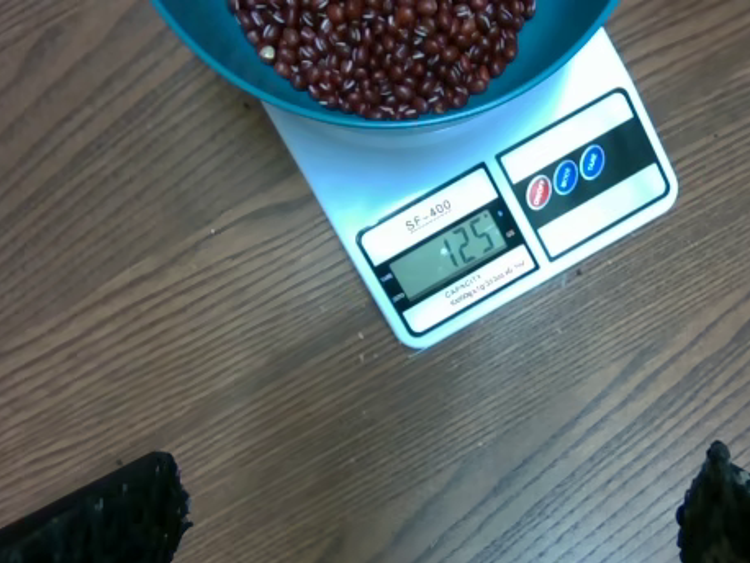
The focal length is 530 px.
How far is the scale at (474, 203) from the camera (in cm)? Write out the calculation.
Actual span ≈ 15.0 cm
Opposite edges: (338, 231), (626, 71)
Span in the image = √((626 − 338)² + (231 − 71)²) = 329 px
Depth = focal length × actual span ÷ span in the image = 530 × 15.0 ÷ 329 = 24.2 cm
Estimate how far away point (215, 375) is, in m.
0.256
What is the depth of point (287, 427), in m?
0.258
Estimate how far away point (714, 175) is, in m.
0.267
